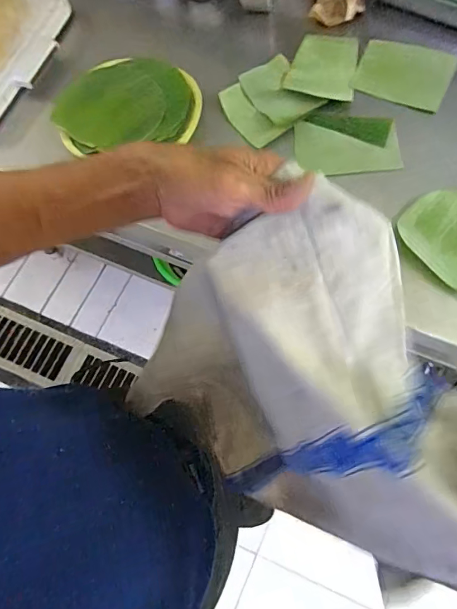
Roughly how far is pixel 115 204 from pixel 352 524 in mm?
319

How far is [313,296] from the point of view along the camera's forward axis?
0.951ft

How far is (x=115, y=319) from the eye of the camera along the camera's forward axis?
5.879 ft

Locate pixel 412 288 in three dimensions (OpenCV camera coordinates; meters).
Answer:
(0.284, -0.023, 0.637)

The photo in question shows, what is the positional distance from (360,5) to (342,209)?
798mm

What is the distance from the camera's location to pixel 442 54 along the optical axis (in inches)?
32.26

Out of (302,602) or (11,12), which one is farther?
(302,602)

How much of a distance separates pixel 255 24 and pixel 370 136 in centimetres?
38.5

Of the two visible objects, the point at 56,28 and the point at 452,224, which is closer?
the point at 452,224

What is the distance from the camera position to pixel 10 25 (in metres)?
0.989

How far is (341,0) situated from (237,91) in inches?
11.86

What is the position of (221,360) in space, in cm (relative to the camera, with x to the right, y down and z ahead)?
(-0.3, 5.3, 40.3)

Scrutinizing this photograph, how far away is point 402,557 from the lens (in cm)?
29.9

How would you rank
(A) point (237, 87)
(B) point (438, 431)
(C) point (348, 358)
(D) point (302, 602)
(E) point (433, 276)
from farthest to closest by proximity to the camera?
(D) point (302, 602), (A) point (237, 87), (E) point (433, 276), (B) point (438, 431), (C) point (348, 358)

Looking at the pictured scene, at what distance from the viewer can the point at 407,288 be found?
0.639m

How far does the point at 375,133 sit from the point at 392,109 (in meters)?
0.077

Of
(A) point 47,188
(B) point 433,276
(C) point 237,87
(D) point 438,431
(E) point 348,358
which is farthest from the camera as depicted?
(C) point 237,87

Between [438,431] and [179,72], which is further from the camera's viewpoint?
[179,72]

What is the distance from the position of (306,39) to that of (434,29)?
256 millimetres

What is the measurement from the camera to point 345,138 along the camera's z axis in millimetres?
763

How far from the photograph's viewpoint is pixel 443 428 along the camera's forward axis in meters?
0.312

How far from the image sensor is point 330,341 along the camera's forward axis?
11.18 inches

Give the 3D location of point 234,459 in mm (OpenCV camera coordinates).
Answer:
(10, 164, 460)
